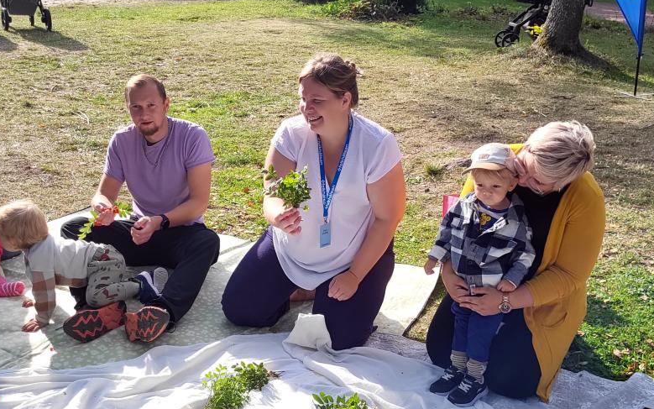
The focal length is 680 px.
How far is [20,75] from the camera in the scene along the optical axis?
31.8 ft

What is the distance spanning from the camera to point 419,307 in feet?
13.5

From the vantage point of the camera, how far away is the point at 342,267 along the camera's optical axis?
3696 millimetres

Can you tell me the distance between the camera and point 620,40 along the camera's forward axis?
46.9ft

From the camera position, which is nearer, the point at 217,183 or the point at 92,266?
the point at 92,266

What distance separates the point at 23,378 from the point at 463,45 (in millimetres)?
11161

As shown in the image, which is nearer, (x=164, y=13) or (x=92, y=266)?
(x=92, y=266)

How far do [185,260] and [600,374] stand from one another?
2332 millimetres

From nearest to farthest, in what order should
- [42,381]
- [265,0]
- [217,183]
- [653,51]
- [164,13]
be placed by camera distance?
1. [42,381]
2. [217,183]
3. [653,51]
4. [164,13]
5. [265,0]

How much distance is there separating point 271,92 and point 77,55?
3877mm

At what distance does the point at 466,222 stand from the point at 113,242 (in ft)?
7.40

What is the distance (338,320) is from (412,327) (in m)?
0.61

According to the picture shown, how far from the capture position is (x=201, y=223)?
4.24 metres

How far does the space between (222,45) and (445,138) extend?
6190mm

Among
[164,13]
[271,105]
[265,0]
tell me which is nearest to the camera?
[271,105]

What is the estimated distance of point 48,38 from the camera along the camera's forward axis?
40.1ft

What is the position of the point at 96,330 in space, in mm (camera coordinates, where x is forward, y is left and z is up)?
(3655, 1236, -674)

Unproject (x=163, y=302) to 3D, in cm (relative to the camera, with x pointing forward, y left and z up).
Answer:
(376, 90, -54)

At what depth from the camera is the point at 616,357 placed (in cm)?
357

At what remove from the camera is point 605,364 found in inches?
139

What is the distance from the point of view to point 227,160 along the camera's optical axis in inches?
265

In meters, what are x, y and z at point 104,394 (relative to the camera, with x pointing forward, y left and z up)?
(3.19, 1.04, -0.89)

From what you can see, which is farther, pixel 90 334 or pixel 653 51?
pixel 653 51
